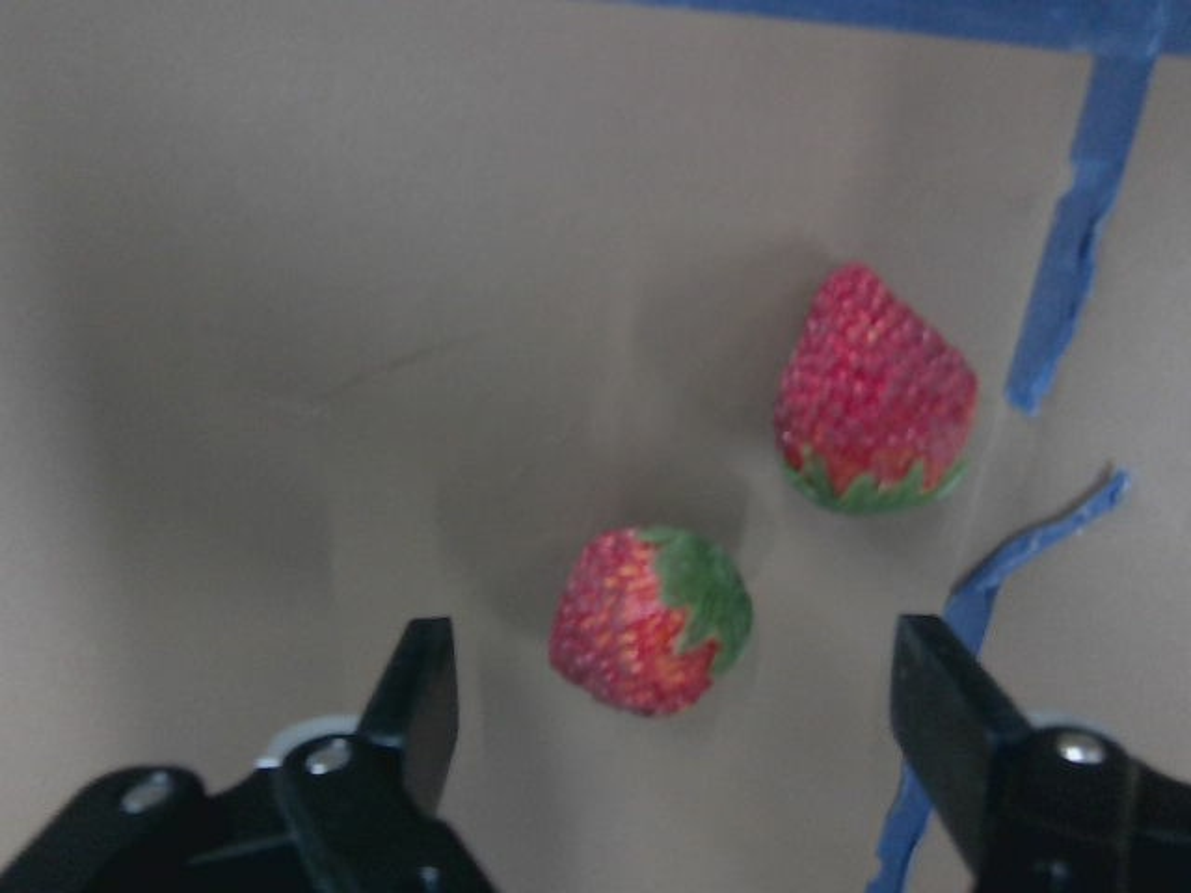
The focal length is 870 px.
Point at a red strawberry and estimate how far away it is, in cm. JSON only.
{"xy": [655, 613], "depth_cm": 13.8}
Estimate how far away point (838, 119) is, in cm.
13.6
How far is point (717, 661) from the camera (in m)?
0.14
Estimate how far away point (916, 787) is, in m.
0.19
